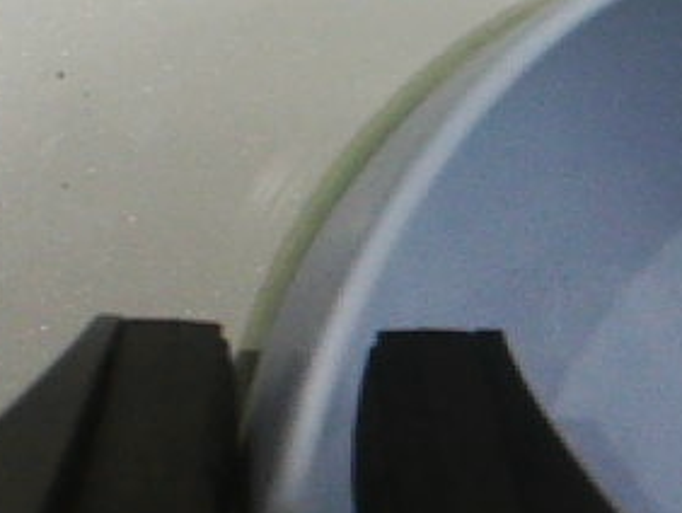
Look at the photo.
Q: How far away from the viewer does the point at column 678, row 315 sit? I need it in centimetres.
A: 17.7cm.
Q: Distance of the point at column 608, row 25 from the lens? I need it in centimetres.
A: 15.2cm.
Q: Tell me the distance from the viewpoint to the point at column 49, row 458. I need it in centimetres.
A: 8.7cm.
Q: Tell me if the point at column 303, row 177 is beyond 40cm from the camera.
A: No.
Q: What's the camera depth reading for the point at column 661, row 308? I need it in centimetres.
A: 17.7cm.
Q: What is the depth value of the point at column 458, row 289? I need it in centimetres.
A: 17.1cm.
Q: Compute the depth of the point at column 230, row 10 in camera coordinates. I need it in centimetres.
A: 19.2cm.
